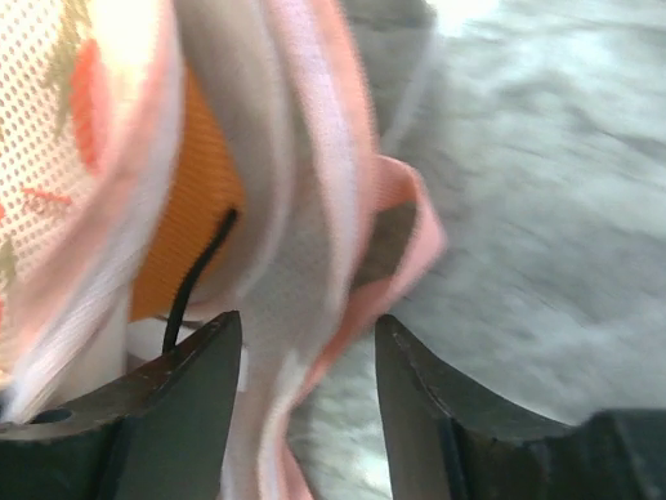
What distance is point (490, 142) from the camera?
122mm

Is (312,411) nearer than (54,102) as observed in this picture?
No

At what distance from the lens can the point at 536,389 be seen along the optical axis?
0.451 ft

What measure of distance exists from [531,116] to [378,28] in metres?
0.042

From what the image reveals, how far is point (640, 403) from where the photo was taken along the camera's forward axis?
0.412ft

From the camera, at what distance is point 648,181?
0.109 m

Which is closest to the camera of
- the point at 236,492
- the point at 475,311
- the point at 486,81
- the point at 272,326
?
the point at 486,81

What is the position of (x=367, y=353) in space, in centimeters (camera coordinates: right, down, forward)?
(1.1, 3.3, 16.0)

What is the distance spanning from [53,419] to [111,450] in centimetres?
1.7

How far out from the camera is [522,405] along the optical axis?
14.1cm

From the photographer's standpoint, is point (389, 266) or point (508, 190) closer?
point (508, 190)

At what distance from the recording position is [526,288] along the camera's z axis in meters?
0.129

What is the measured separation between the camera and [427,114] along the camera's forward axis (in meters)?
0.126

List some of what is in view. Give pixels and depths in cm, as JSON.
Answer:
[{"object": "bra", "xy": [200, 202], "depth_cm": 14.4}]

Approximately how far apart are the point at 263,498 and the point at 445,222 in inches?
5.22

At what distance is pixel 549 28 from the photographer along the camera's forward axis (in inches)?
4.26

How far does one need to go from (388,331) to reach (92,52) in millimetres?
92

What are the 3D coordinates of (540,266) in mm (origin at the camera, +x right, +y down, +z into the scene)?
(51, 4, 126)
